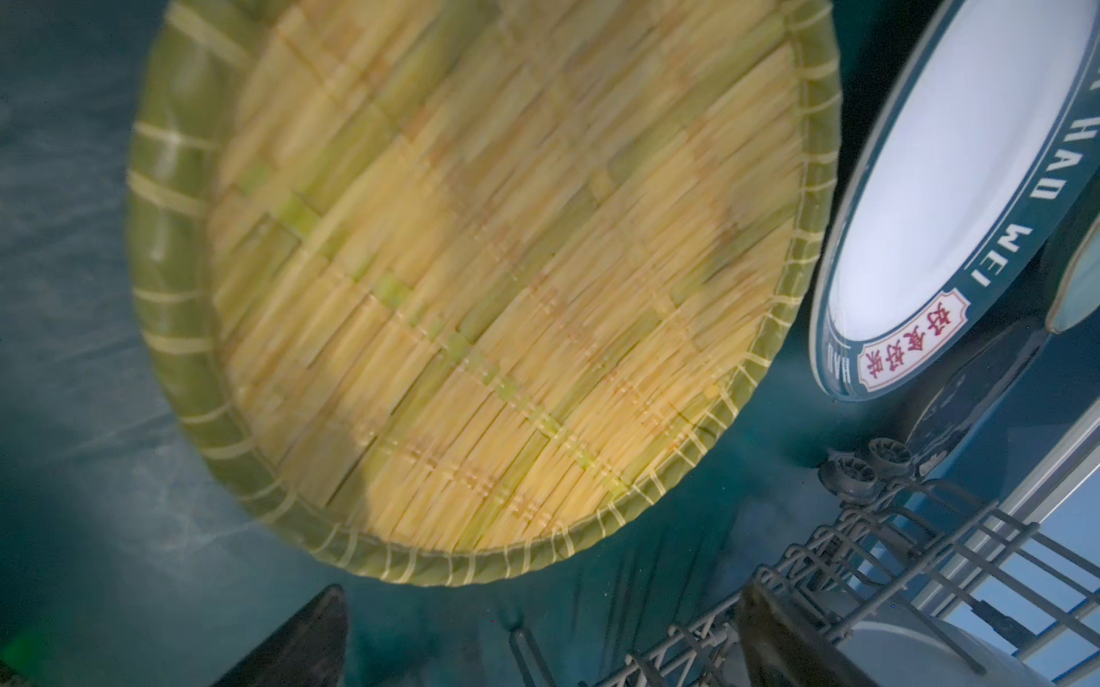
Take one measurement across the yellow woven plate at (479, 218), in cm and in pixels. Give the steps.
Actual size ≈ 17.6 cm
Opposite edges: (134, 292), (804, 292)
Size in pixels = 804 − 134 = 670 px
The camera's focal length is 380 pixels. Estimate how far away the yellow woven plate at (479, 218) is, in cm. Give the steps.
Depth = focal length × actual size ÷ size in pixels = 380 × 17.6 ÷ 670 = 10.0 cm
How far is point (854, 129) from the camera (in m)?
0.14
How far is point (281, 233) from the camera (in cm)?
7.4
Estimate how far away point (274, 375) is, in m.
0.09
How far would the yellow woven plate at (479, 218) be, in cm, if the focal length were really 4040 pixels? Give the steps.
Depth = focal length × actual size ÷ size in pixels = 4040 × 17.6 ÷ 670 = 106.1 cm
